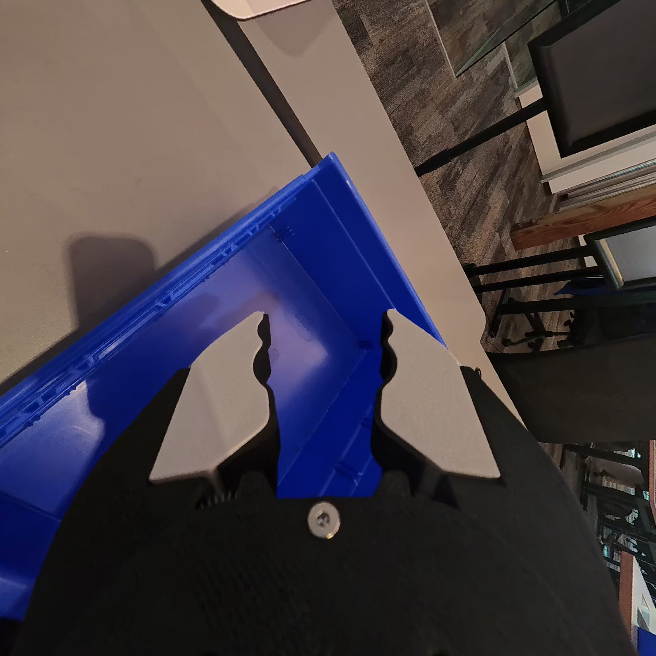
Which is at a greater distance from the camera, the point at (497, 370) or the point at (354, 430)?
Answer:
point at (497, 370)
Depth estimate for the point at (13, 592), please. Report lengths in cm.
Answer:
12.6
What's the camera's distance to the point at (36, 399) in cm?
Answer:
11.2
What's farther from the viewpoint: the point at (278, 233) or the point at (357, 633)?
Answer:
point at (278, 233)
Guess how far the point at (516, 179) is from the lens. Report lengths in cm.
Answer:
269.5
